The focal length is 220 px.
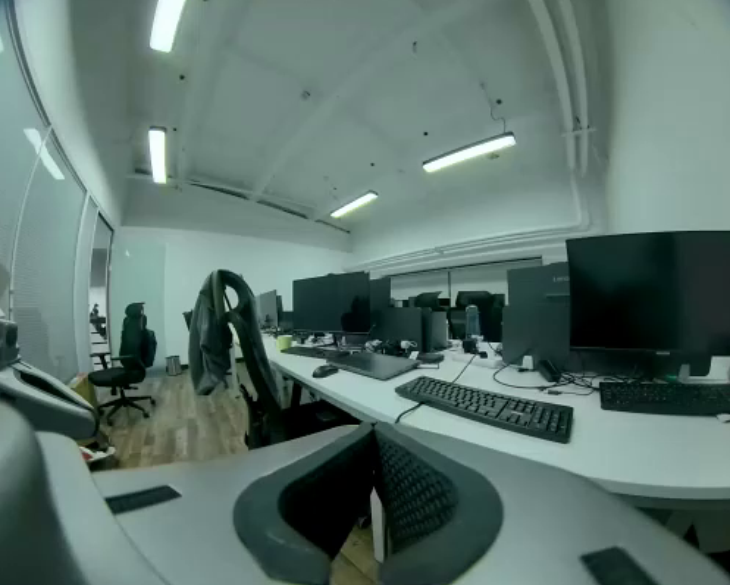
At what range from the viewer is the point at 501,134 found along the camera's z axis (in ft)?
6.492

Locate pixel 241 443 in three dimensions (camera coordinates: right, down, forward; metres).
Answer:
(-1.008, 1.186, 1.425)

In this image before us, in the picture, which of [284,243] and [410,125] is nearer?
[410,125]

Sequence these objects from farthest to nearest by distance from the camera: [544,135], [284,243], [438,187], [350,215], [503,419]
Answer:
1. [350,215]
2. [284,243]
3. [438,187]
4. [544,135]
5. [503,419]

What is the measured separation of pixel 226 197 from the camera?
3.860m

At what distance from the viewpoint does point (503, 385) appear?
595 mm

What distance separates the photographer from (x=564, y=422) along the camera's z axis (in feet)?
1.001

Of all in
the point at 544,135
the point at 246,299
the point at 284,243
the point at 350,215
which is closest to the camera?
the point at 246,299

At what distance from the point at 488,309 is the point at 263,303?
2.346m

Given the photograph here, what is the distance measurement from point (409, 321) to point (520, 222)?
295.9 cm

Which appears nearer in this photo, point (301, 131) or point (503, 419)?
point (503, 419)

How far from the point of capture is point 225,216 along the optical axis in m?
3.810

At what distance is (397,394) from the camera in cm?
59.9

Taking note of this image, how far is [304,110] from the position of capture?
2.416 metres

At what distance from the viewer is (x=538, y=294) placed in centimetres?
85.3

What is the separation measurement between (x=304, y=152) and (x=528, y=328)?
377.4cm

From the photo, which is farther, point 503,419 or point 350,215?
point 350,215

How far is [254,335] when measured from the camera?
744 mm

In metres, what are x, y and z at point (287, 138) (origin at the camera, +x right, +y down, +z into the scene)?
(-1.144, -2.273, 2.888)

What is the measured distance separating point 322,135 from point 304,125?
364 millimetres

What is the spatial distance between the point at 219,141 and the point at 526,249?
4.907m

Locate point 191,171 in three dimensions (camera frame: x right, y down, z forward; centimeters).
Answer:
(-306.6, -220.9, 318.2)

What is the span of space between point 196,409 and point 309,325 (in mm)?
1884
